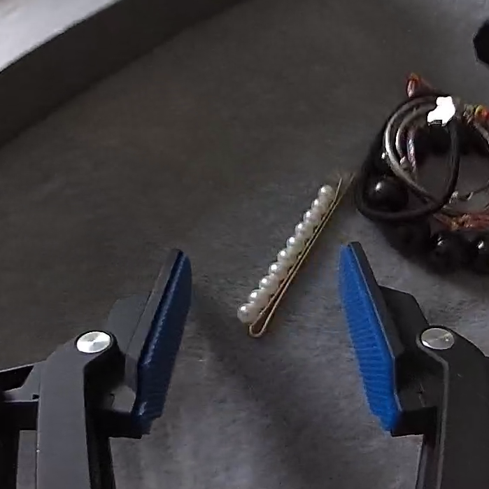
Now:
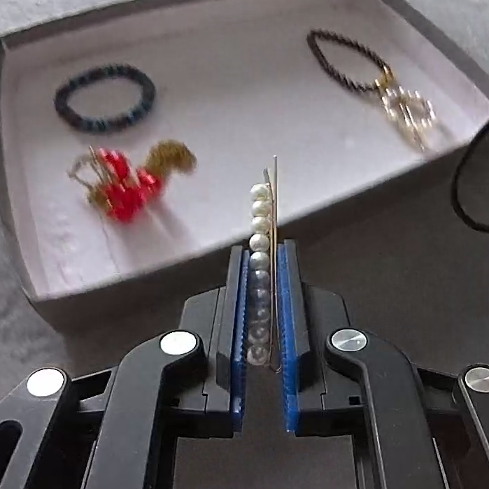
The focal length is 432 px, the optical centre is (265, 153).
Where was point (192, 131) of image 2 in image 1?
out of view
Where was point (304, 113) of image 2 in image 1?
out of view
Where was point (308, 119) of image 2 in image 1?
out of view
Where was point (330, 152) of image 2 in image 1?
hidden
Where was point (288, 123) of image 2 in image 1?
out of view
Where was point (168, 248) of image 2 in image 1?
out of view
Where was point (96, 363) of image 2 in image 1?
out of view
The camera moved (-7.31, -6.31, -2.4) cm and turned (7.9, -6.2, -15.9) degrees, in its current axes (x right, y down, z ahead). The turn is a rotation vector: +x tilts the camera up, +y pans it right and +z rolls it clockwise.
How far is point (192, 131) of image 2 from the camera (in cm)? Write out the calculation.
Same point in image 1: out of view, so can't triangulate
Depth by eye ≈ 24.6 cm
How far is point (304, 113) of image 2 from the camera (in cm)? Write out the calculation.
Same point in image 1: out of view, so can't triangulate
Depth by eye ≈ 26.8 cm
